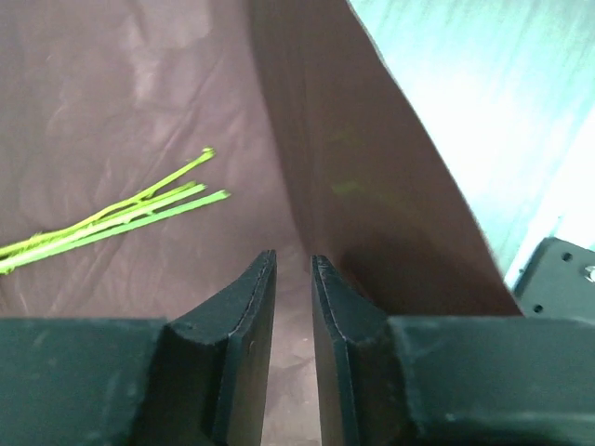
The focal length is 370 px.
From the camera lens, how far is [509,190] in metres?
0.248

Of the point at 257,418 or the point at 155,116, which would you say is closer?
the point at 257,418

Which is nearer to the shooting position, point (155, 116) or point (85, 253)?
point (155, 116)

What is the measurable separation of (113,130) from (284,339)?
20.4 cm

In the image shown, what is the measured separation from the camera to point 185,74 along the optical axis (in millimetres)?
258

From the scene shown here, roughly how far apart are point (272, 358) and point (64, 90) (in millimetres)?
256

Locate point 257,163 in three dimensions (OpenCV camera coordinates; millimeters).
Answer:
(-30, -43, 265)

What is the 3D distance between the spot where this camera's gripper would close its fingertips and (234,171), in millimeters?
137

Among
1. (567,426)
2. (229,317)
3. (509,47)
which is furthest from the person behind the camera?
(509,47)

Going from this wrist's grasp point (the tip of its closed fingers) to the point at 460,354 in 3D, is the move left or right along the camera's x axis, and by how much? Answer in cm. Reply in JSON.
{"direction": "right", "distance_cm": 1.7}

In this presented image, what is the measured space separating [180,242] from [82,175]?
9.2 cm

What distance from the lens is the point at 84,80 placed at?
0.868 ft

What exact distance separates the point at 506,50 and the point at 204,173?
0.729 feet

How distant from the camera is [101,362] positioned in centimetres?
3.2

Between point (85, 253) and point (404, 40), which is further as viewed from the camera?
point (85, 253)

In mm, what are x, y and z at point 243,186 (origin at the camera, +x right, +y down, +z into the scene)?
(-41, -27, 268)

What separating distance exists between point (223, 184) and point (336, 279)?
17.4 cm

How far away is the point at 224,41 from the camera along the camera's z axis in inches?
9.95

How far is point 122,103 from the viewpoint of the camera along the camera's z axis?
264mm

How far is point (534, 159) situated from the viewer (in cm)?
24.4

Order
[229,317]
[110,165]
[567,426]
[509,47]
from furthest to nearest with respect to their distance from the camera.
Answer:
1. [110,165]
2. [509,47]
3. [229,317]
4. [567,426]

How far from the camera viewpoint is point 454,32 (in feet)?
0.784

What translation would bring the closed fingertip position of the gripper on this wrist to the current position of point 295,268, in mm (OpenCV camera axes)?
(0, 17, 123)

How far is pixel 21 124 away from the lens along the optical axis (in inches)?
10.91

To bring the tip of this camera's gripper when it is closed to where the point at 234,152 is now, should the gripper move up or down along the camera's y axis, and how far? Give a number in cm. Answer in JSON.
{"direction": "up", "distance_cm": 6.9}

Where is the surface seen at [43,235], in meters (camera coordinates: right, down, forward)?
(-0.201, 0.010, 0.283)

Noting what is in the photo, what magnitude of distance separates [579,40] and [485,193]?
0.111 m
